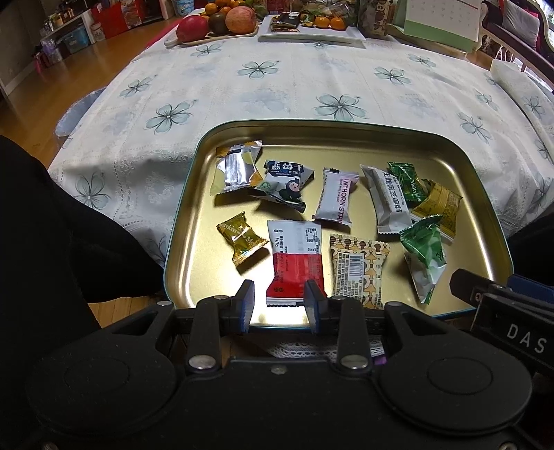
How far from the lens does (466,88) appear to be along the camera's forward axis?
40.0cm

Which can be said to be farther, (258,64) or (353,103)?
(258,64)

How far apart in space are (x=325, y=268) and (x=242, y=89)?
309 millimetres

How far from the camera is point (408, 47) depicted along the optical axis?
1.620ft

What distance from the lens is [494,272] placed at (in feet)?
0.627

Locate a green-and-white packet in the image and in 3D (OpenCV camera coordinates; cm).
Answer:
[424,252], at (11.8, 2.2, 18.7)

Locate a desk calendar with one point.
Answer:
(440, 24)

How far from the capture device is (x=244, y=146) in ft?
0.905

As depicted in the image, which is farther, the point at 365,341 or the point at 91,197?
the point at 91,197

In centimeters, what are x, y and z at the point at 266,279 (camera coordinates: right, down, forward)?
(-1.1, 4.4, 21.1)

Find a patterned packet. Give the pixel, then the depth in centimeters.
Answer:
(358, 264), 19.5 centimeters

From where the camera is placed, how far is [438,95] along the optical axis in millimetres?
370

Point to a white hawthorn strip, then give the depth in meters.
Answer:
[336,197], 0.233 meters

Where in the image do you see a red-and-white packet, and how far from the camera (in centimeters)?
[296, 258], 20.8 centimeters

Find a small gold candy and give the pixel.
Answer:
(242, 238)

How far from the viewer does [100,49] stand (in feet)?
5.403

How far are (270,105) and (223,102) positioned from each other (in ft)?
0.241

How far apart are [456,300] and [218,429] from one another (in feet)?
0.766

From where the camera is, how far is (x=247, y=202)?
250 mm

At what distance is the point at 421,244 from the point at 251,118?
0.262 meters

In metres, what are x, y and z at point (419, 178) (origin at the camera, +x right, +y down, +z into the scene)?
(0.160, -0.055, 0.262)

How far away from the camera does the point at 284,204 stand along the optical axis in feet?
0.740

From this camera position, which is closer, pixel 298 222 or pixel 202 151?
pixel 298 222
